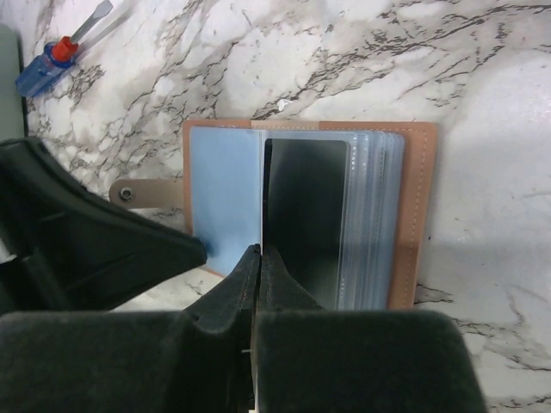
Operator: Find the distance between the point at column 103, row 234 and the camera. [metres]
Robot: Roughly 0.188 metres from the viewpoint.
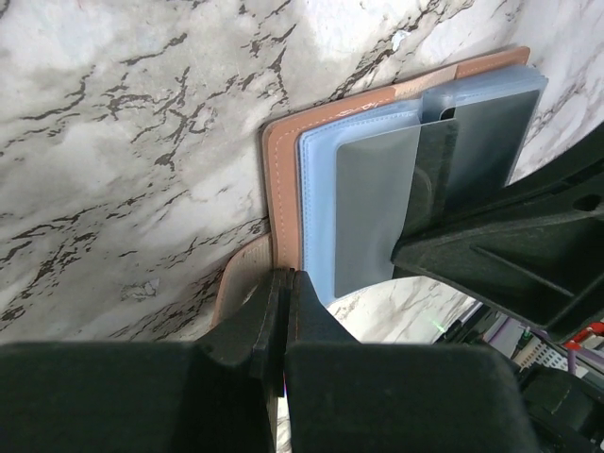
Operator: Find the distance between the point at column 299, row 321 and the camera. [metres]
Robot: Roughly 0.090 metres from the viewpoint.
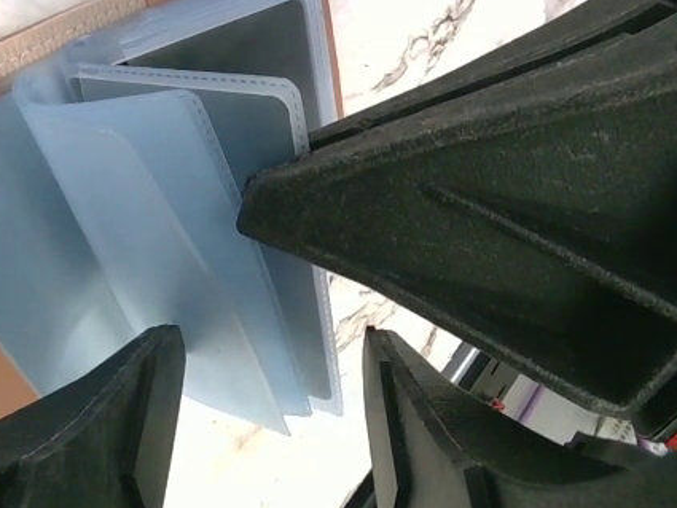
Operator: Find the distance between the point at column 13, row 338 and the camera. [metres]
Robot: Roughly 0.144 metres from the viewpoint.
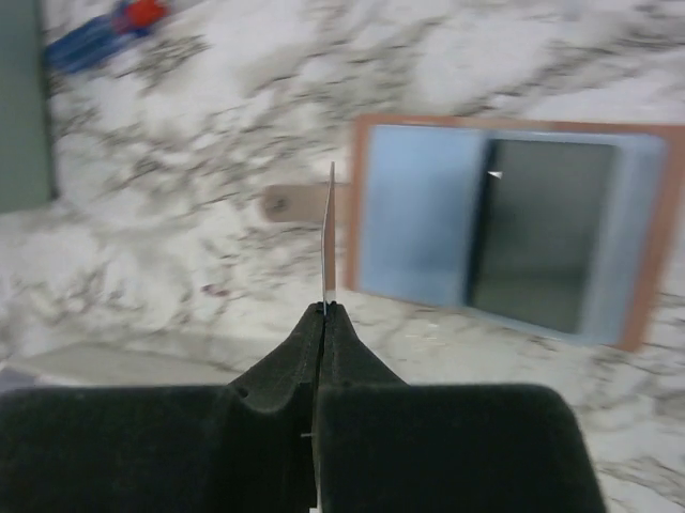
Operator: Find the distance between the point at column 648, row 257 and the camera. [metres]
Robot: Roughly 0.194 metres from the viewpoint.
